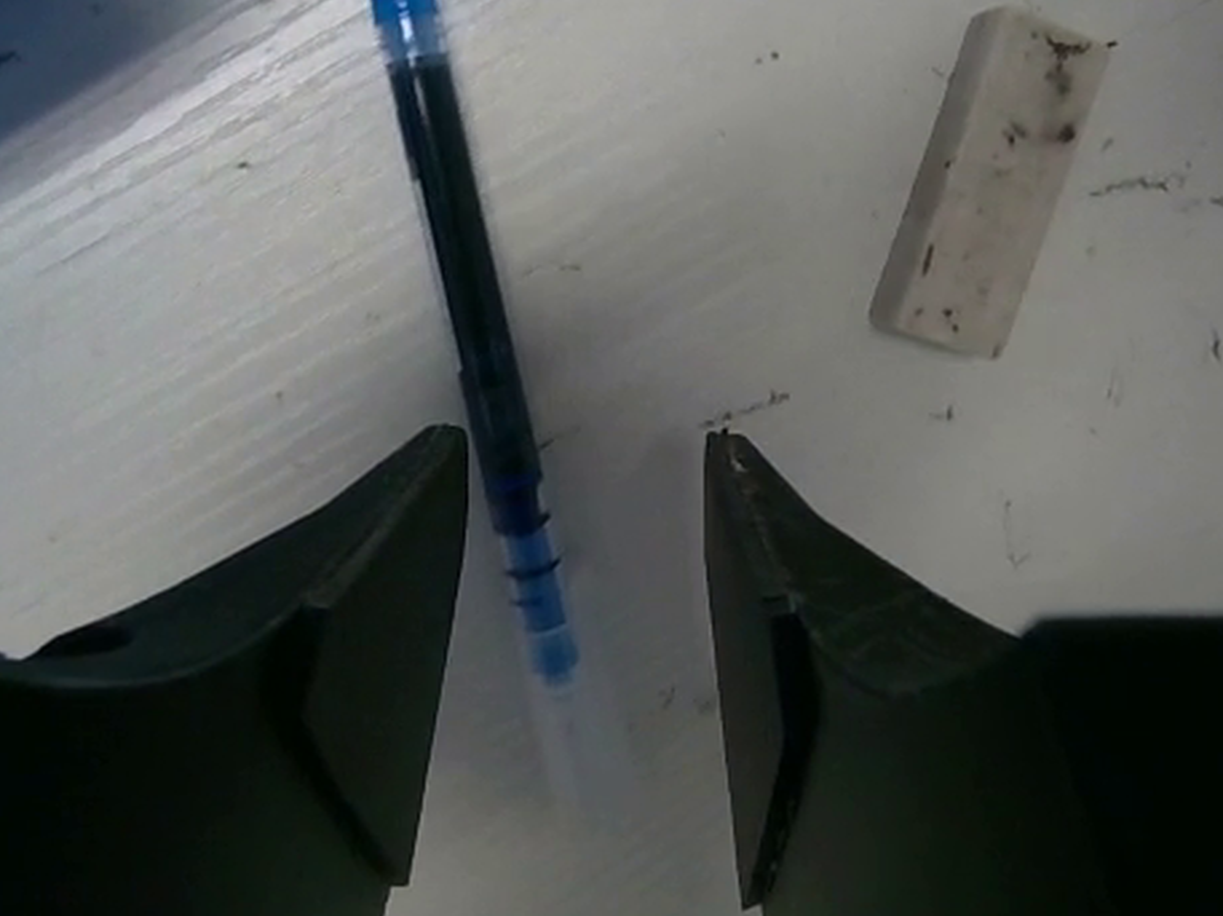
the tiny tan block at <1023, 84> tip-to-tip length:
2 in
